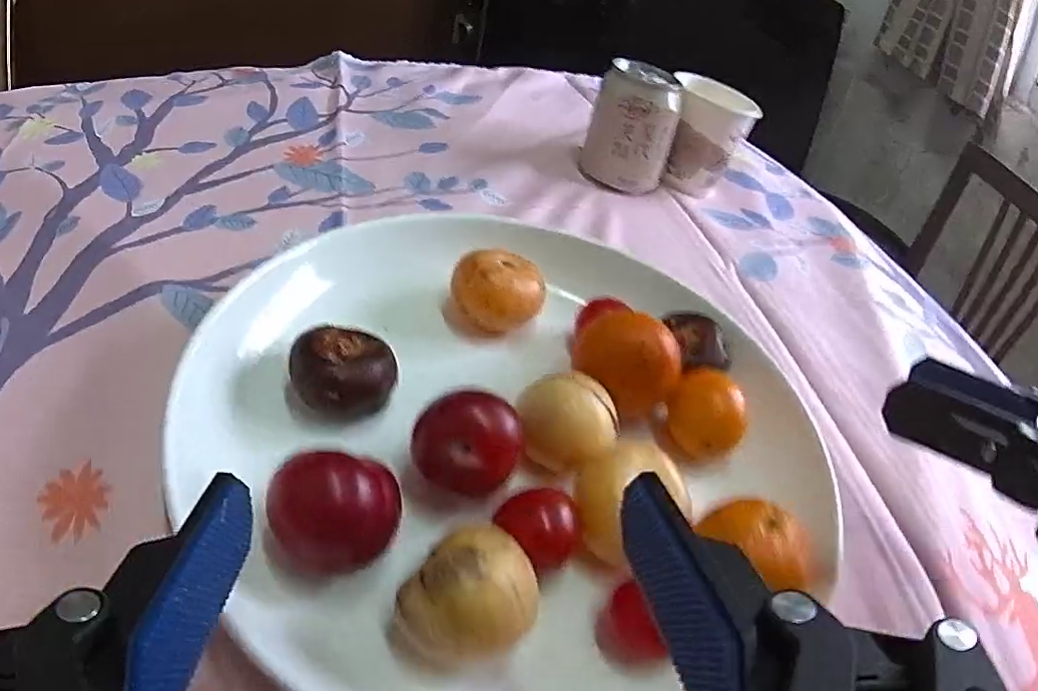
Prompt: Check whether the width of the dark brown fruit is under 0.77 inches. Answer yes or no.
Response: no

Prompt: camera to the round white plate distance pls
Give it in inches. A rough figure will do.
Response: approx. 9 inches

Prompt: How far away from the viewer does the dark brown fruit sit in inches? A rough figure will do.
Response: approx. 9 inches

